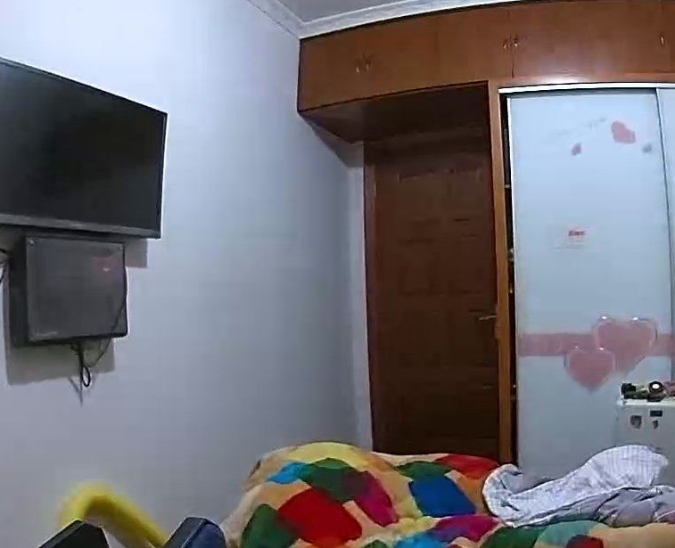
The point at (238, 198) — depth? A rough figure will do.
2.3m
Who's closer to the camera, the point at (25, 65) or the point at (620, 32)?
The point at (25, 65)
Can you tell how far the point at (72, 503) is from the camera? A rough figure will do.
1.3m
checking depth order, the point at (239, 151) or the point at (300, 149) nearer the camera?
The point at (239, 151)
